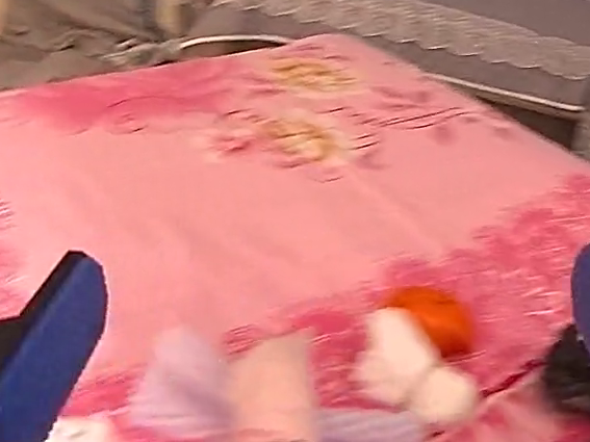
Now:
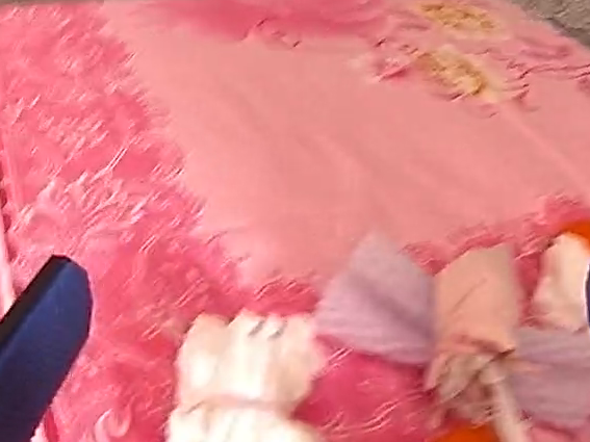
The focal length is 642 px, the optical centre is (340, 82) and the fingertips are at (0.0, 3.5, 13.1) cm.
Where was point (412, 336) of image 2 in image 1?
[221, 423]
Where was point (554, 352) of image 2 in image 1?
[360, 432]
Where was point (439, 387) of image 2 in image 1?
out of view
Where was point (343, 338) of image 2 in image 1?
[157, 428]
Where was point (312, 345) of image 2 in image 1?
out of view
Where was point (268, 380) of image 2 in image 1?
out of view
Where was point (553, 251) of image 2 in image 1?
[374, 325]
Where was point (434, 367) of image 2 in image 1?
out of view
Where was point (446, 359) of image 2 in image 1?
out of view
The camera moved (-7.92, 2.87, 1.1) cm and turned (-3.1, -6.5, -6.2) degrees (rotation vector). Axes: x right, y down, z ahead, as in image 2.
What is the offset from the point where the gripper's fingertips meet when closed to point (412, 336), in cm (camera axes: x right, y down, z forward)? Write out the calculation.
In image 1: (221, 423)
Lens distortion: too large to triangulate
Estimated depth ≈ 28.8 cm
Right of the camera ≈ 3.4 cm
Down from the camera ≈ 12.1 cm
Offset = (right, down, depth) - fingertips = (3.4, 12.1, 28.8) - (0.0, 3.5, 13.1) = (3.4, 8.6, 15.7) cm
Between the fingers? no
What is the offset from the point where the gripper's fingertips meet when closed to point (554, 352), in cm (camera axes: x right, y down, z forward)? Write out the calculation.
In image 1: (360, 432)
Lens distortion: too large to triangulate
Estimated depth ≈ 28.4 cm
Right of the camera ≈ 10.5 cm
Down from the camera ≈ 13.3 cm
Offset = (right, down, depth) - fingertips = (10.5, 13.3, 28.4) - (0.0, 3.5, 13.1) = (10.5, 9.8, 15.3) cm
Between the fingers? no
